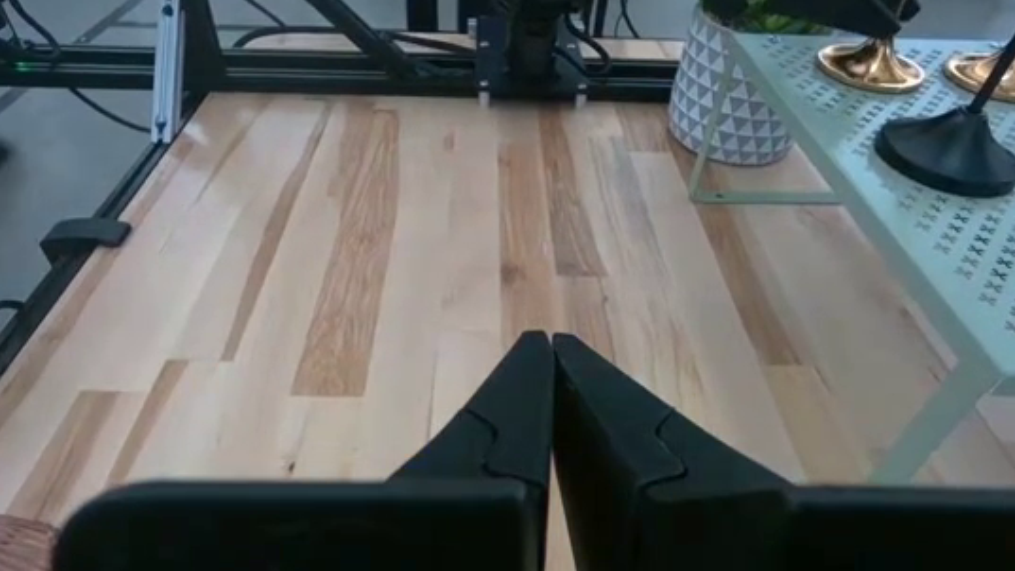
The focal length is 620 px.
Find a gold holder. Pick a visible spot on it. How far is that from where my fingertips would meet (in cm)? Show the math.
Where the fingertips would meet: at (552, 356), depth: about 10.9 cm
Gold holder: at (866, 67), depth: about 40.0 cm
Forward = object depth - fingertip depth = 40.0 - 10.9 = 29.1 cm
Right of the fingertips: about 23.5 cm
Down from the fingertips: about -14.0 cm
Total distance = sqrt(forward^2 + right^2 + down^2) = sqrt(29.1^2 + 23.5^2 + (-14.0)^2) = 39.9 cm
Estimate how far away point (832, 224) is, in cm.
53.4
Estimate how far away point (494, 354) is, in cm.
41.2
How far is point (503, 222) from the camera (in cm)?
51.9
